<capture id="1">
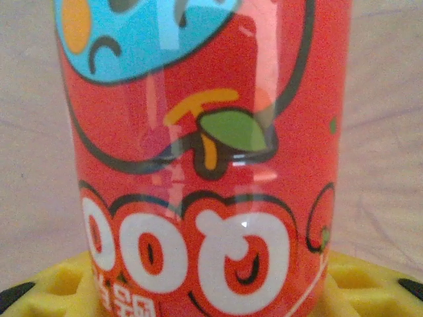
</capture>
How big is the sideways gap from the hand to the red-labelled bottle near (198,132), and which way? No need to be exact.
4 millimetres left
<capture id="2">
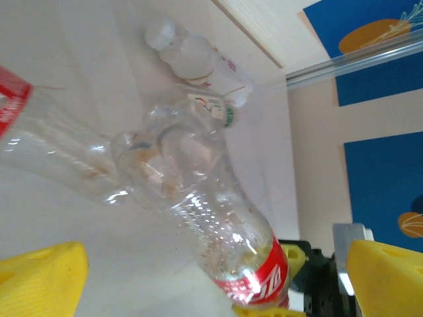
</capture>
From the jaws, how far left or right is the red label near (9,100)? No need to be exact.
135 millimetres left
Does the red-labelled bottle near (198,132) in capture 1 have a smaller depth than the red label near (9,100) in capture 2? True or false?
true
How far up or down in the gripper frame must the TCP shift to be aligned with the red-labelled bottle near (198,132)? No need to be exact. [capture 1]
55 millimetres up
